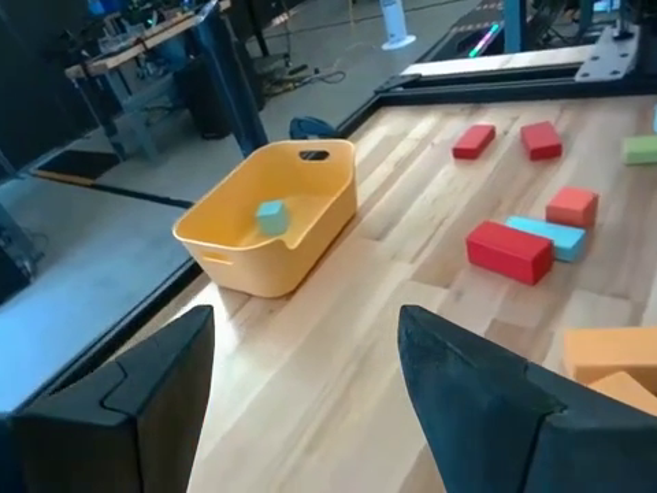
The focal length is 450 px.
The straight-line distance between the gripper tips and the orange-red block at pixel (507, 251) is 312 millimeters.
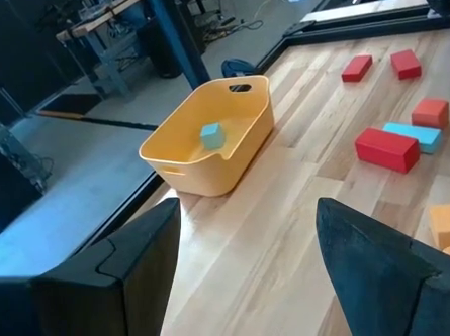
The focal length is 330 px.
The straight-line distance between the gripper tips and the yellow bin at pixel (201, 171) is 306 millimeters.
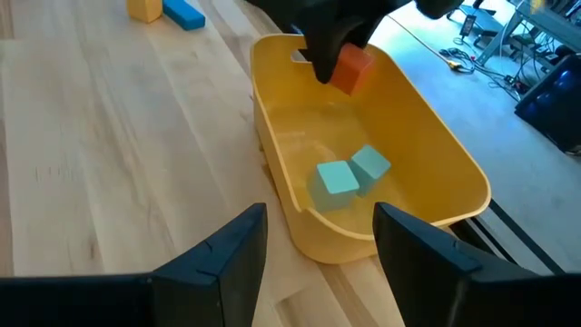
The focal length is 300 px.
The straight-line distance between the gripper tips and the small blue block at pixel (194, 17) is 371 millimeters.
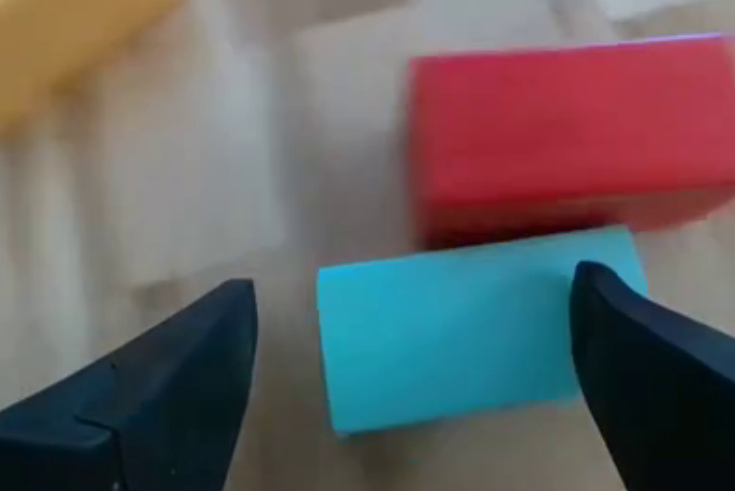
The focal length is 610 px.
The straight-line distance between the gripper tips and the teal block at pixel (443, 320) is 10 millimeters.
